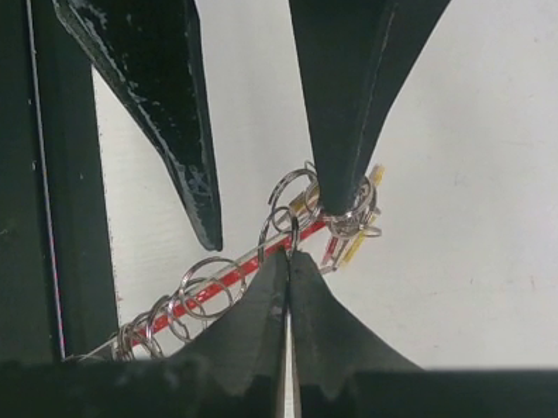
Prompt: What's the camera's distance to the point at column 133, row 206?
Options: 21 inches | 13 inches
Response: 13 inches

Prompt: Which of the two, the point at column 95, row 13 or the point at column 128, row 237, is further from the camera?
Options: the point at column 128, row 237 | the point at column 95, row 13
Response: the point at column 128, row 237

Prompt: How much is the distance from the point at column 238, row 209 to the point at column 95, row 13?
Options: 5 inches | 10 inches
Response: 10 inches

Prompt: How far into the scene is the point at column 465, row 90, counting from the camera?
Options: 15 inches | 30 inches
Response: 15 inches

Prompt: In this picture, how far from the camera is the point at column 238, row 209?
Options: 14 inches | 6 inches
Response: 14 inches

Prompt: What distance is there between the point at column 476, row 121 and the point at column 227, row 180?
Options: 65 inches | 31 inches | 7 inches | 14 inches
Response: 7 inches

Prompt: camera to the point at column 227, row 180 distance pls
Options: 14 inches | 65 inches | 143 inches | 30 inches
Response: 14 inches

Prompt: Estimate, in the real 3D scene, the distance from the point at column 128, row 237 to the point at column 465, row 90.
Options: 5 inches | 3 inches | 10 inches | 2 inches
Response: 10 inches

